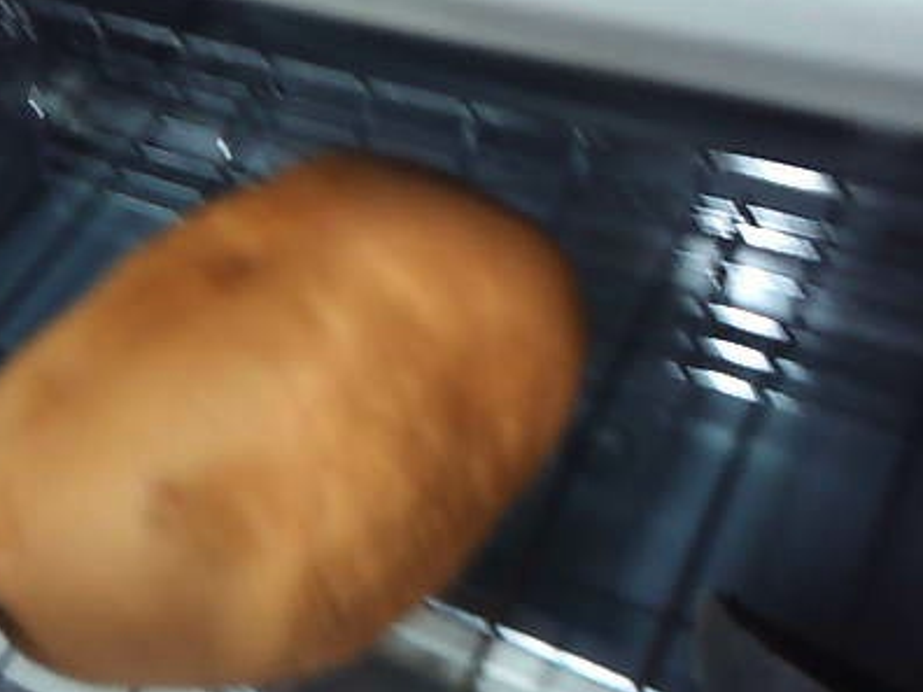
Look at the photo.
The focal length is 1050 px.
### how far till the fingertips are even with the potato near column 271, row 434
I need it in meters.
0.017 meters.

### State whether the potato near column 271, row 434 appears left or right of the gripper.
Left.

